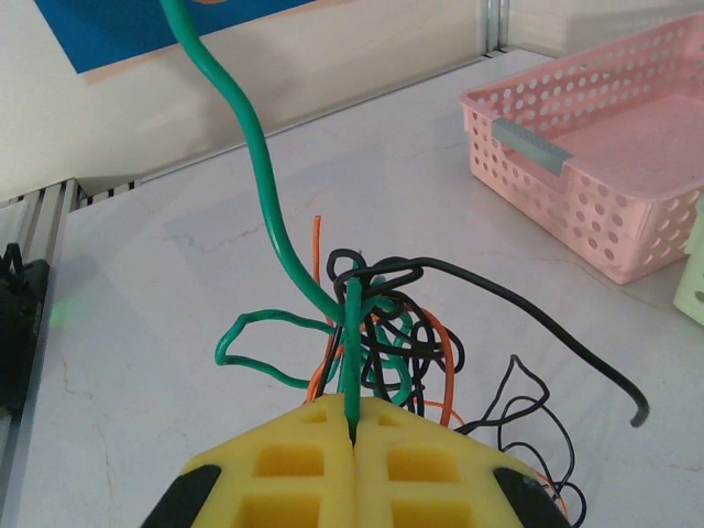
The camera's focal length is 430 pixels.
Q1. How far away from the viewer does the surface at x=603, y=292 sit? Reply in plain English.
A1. The camera sees the surface at x=603, y=292 at a depth of 30.3 cm.

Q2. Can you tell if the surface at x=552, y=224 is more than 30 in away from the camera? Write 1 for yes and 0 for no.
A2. 0

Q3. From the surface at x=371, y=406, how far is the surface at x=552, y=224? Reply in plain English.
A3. The distance separating the surface at x=371, y=406 and the surface at x=552, y=224 is roughly 30.9 cm.

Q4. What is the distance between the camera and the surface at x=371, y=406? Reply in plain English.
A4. The surface at x=371, y=406 has a depth from the camera of 8.5 cm.

